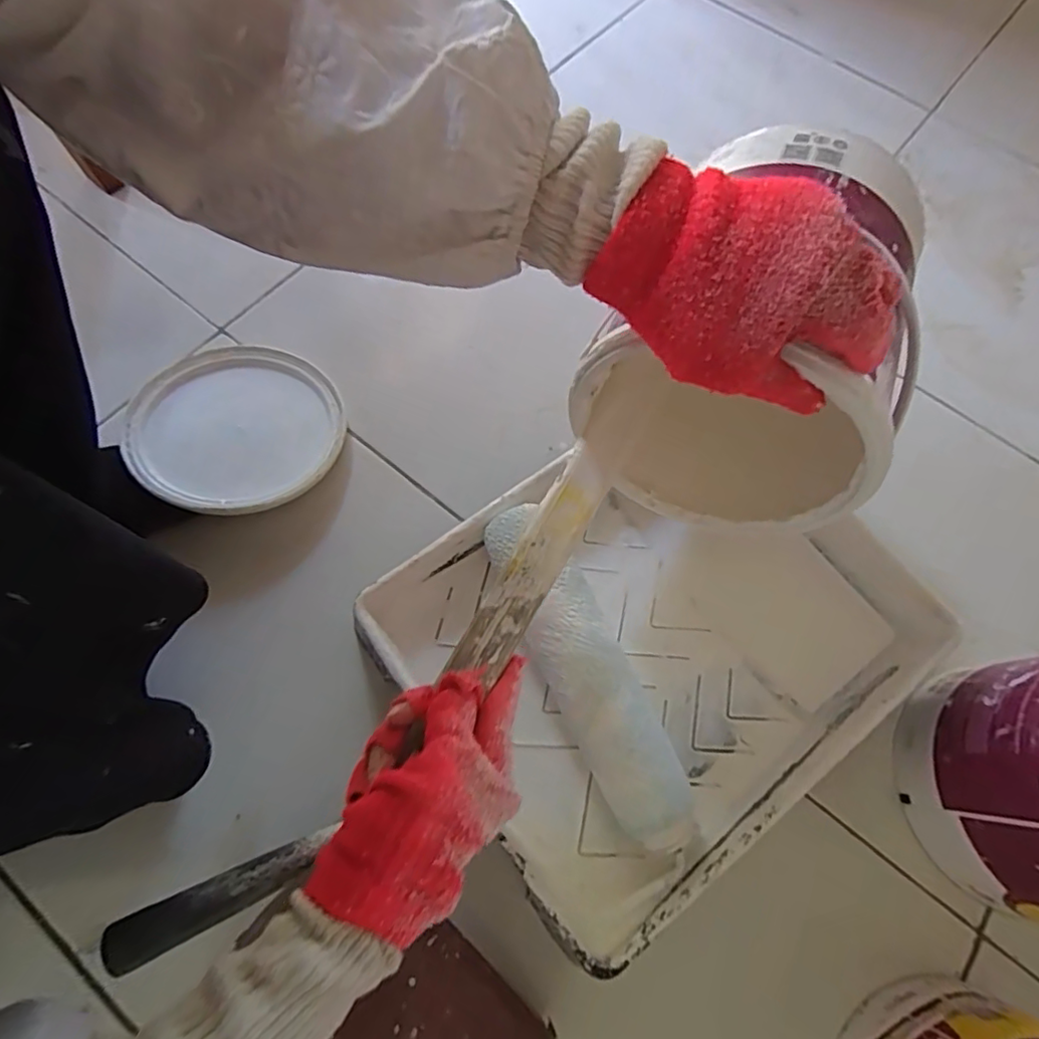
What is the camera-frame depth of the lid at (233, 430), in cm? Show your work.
Edges: (122, 430), (346, 430)
Real span across the view ≈ 19.6 cm
Span in the image = 346 - 122 = 224 px
Focal length ≈ 590 px
Depth = focal length · real span / span in the image = 590 · 19.6 / 224 = 51.6 cm
